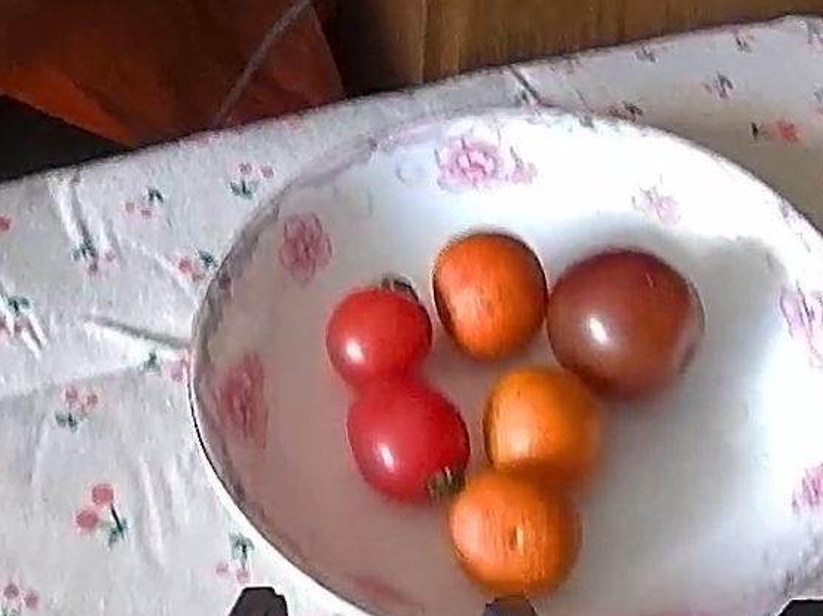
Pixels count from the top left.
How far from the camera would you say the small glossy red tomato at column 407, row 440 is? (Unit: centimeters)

26.8 centimeters

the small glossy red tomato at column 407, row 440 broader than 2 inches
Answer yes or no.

no

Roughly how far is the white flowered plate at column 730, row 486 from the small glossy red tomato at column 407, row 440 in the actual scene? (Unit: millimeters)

88 millimeters

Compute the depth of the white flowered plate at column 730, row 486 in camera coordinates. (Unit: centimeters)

28.2 centimeters

